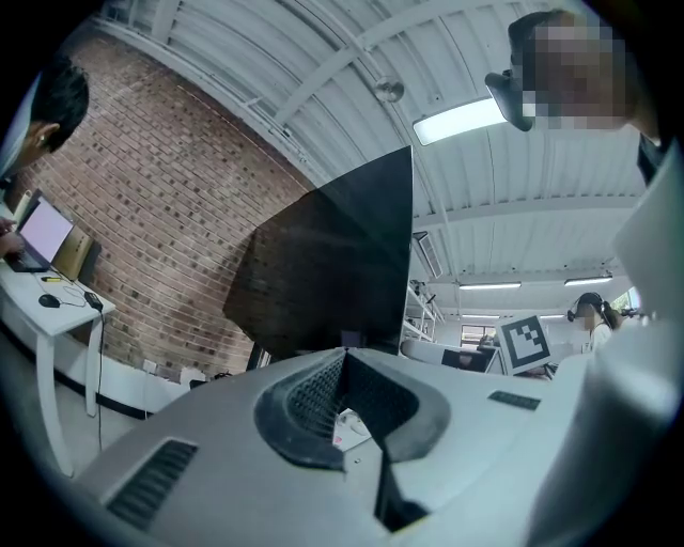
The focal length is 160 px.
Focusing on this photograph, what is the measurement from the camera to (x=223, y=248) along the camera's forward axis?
102.7 cm

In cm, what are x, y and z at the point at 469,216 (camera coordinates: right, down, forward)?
(154.6, -67.6, 160.8)

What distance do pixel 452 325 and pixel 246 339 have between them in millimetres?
6065

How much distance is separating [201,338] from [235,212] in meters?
0.970

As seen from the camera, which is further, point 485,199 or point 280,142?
point 485,199

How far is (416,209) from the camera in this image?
202.6 centimetres

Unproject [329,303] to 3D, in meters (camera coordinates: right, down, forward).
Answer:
(-0.029, 0.072, 0.355)

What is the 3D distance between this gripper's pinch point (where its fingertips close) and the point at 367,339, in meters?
0.166

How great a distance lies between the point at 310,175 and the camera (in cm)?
157.8

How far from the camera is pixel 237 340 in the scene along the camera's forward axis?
1056 millimetres

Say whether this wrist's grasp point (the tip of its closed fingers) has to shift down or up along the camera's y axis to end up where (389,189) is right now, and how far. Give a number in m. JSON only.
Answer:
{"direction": "up", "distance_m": 0.273}

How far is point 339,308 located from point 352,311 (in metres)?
0.034

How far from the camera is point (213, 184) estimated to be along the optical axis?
0.940m

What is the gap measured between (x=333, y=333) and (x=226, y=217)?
1.250 metres

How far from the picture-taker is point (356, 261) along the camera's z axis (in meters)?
0.361

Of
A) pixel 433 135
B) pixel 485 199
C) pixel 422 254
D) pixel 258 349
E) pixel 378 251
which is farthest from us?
pixel 422 254

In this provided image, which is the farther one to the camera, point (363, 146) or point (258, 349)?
point (363, 146)

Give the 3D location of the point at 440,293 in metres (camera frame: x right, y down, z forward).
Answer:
(2.637, 0.579, 3.921)

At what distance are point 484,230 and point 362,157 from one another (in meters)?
1.958

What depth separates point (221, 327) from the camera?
980 mm

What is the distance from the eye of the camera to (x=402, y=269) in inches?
11.34

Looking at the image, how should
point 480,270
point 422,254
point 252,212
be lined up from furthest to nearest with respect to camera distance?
point 480,270
point 422,254
point 252,212

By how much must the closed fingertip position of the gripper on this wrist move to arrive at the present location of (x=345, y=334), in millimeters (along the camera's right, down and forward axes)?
(-2, 65, 180)

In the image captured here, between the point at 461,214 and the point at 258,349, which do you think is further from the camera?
the point at 461,214

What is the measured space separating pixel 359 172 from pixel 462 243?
8.316 feet

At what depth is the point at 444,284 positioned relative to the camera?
3079 mm

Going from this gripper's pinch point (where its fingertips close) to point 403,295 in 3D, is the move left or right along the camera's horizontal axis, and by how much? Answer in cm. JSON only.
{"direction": "right", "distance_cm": 9.8}
